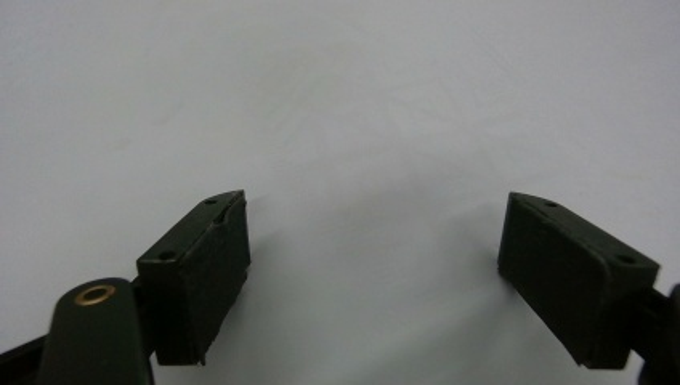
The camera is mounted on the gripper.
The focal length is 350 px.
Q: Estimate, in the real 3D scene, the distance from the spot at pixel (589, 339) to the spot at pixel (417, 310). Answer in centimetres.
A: 4 centimetres
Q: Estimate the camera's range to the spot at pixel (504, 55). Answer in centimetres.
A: 15 centimetres
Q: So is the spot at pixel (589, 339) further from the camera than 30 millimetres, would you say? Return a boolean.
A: True
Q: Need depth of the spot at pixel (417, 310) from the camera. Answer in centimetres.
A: 10 centimetres
